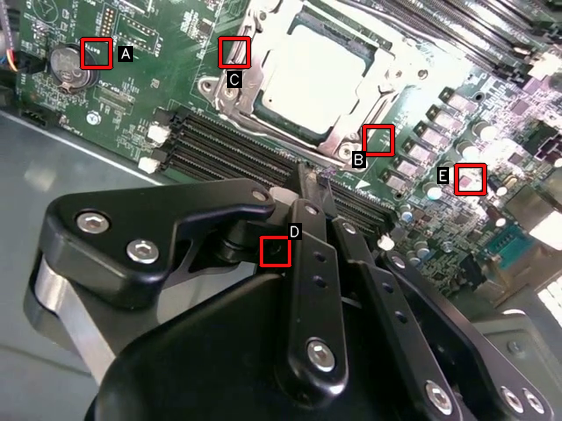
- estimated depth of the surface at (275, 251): 11 cm.
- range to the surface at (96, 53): 18 cm.
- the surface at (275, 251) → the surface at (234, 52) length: 11 cm.
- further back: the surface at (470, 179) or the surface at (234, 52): The surface at (470, 179).
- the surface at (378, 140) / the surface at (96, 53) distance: 16 cm.
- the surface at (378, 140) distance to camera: 19 cm.
